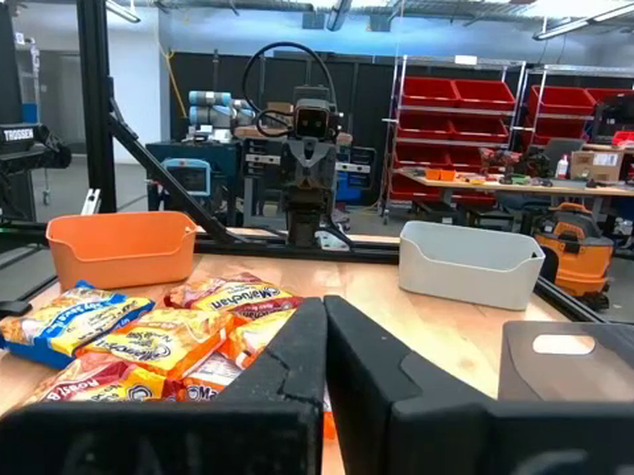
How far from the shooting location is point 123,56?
16.909ft

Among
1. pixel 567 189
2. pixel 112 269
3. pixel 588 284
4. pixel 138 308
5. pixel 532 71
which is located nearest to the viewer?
pixel 138 308

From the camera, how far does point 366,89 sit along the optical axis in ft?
15.454

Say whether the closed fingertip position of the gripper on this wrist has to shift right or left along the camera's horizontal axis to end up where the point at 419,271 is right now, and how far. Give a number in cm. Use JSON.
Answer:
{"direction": "right", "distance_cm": 14.7}

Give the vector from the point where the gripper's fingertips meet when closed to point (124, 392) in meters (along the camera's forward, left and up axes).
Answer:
(0.203, 0.148, -0.100)

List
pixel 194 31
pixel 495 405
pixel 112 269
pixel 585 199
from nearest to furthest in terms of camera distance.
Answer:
pixel 495 405
pixel 112 269
pixel 585 199
pixel 194 31

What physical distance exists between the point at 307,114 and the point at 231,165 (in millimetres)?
2205

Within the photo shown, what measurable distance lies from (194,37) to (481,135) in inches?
139.39

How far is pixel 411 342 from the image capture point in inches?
20.11

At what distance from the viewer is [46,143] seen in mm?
733

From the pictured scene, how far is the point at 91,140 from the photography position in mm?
688

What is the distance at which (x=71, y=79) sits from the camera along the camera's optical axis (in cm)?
467.8

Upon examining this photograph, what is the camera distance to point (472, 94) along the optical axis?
14.552ft

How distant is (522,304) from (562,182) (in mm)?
3052

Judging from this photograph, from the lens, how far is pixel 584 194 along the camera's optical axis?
309.5cm

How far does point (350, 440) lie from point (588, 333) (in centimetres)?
40.8

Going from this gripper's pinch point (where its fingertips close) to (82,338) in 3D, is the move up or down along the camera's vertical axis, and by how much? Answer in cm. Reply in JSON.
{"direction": "down", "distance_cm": 7.9}

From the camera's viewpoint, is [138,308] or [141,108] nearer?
[138,308]

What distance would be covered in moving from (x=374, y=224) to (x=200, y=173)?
6.851 feet

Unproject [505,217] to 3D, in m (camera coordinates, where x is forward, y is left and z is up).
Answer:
(3.041, -1.274, 0.139)

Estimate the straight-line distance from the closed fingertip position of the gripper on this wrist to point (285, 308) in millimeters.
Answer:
412

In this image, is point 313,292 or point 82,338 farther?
point 313,292

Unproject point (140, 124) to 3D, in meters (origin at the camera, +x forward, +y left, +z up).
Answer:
(5.248, 2.255, 1.440)

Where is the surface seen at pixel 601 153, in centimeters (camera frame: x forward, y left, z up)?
(344.4, -215.1, 63.8)

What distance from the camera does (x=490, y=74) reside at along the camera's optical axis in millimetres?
4634

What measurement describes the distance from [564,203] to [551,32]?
2.995 m

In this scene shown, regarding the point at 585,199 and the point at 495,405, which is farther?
the point at 585,199
